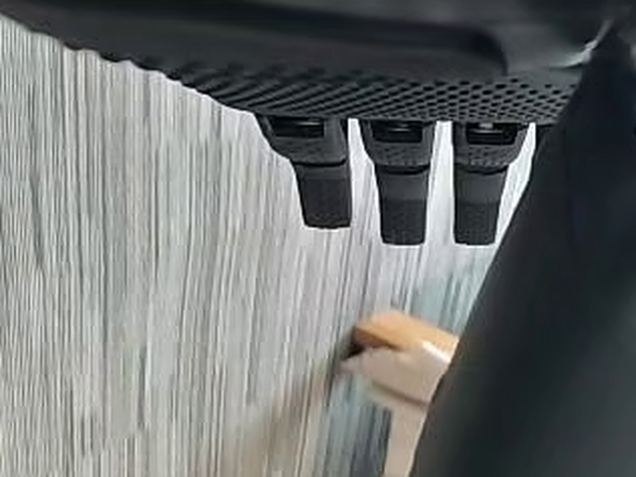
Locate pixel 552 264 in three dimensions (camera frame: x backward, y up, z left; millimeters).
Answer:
(-65, -3, -26)

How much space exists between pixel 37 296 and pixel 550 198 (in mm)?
956

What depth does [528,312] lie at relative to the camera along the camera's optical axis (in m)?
0.07

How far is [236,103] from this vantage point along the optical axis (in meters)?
0.11

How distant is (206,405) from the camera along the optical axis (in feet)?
4.16

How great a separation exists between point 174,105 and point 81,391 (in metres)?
0.46

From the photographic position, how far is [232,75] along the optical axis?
89 mm

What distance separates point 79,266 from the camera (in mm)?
967

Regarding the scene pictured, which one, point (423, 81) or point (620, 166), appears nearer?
point (620, 166)

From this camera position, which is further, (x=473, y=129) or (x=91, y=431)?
(x=91, y=431)

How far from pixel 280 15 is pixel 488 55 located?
0.073 ft

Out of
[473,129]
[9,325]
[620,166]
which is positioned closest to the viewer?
[620,166]

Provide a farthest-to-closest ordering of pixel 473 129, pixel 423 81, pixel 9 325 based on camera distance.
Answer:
pixel 9 325, pixel 473 129, pixel 423 81

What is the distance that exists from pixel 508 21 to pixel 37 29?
0.156 ft

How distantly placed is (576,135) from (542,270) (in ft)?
0.05

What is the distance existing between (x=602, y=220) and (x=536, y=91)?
3.9 cm

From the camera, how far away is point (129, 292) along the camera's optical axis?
1.04 meters

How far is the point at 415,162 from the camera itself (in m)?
0.16

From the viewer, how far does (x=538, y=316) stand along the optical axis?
0.219 feet

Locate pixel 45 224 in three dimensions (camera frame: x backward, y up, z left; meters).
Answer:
(-0.908, 0.019, 0.343)

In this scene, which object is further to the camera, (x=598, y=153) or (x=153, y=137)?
(x=153, y=137)

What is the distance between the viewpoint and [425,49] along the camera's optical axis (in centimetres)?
6.6

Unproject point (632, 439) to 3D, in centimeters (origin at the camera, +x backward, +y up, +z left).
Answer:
(-6.2, -2.3, -3.5)
